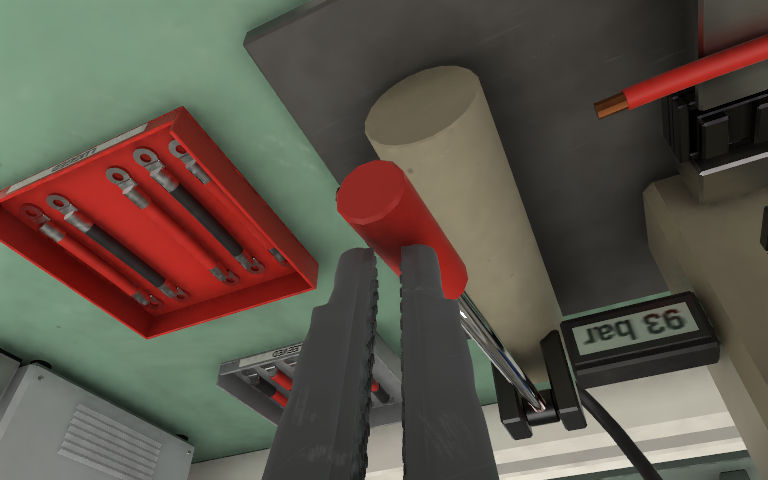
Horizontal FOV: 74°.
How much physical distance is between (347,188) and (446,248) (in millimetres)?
45

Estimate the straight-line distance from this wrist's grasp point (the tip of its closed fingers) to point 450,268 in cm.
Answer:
3.2

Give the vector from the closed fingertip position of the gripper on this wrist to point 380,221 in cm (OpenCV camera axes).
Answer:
(-0.3, -1.5, -1.6)

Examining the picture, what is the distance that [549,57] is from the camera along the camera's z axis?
1.040ft

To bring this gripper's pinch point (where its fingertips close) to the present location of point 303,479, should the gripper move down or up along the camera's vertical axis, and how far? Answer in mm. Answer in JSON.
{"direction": "down", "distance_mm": 27}

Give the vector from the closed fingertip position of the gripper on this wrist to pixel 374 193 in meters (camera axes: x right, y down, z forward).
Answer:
(-0.005, -0.024, -0.013)

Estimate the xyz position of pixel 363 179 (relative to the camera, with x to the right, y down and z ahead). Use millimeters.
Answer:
(-6, -19, 160)

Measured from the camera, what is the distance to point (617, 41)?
31.0cm

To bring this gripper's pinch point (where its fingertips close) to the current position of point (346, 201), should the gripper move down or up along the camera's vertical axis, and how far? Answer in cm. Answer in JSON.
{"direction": "up", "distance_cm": 2.2}

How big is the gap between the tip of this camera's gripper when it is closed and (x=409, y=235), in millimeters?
14

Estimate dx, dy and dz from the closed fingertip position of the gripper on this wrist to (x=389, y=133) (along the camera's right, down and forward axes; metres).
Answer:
(0.001, -0.070, 0.121)

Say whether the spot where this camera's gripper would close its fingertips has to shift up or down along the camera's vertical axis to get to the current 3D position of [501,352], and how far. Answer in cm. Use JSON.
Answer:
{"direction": "down", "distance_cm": 5.2}

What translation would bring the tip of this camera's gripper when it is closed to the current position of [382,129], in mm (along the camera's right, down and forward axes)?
(-3, -73, 127)

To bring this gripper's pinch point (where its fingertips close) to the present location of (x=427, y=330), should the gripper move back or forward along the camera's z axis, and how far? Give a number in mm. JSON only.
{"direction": "back", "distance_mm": 53}

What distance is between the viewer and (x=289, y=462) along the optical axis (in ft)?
0.27

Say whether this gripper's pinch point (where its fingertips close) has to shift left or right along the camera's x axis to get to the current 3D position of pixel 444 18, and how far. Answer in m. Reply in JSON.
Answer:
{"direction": "right", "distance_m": 0.034}

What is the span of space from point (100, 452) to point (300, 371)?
664 millimetres

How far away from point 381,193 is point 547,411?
0.31 meters

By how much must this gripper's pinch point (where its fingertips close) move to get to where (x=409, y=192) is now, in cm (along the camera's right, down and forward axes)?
(0.6, -2.4, -1.2)

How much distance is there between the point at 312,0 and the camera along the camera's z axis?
0.993 feet
